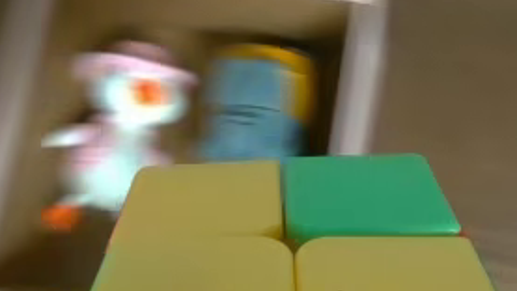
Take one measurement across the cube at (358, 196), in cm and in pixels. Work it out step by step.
True size ≈ 2.4 cm
Opposite edges: (284, 201), (440, 192)
Size in the image = √((440 − 284)² + (201 − 192)²) = 156 px
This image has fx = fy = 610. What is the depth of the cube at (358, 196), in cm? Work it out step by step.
Distance = focal length × true size / size in the image = 610 × 2.4 / 156 = 9.4 cm
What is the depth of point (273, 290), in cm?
7.3
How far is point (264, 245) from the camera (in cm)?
8.1
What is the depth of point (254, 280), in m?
0.07
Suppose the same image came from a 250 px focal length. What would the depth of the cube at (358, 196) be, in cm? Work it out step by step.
Distance = focal length × true size / size in the image = 250 × 2.4 / 156 = 3.8 cm
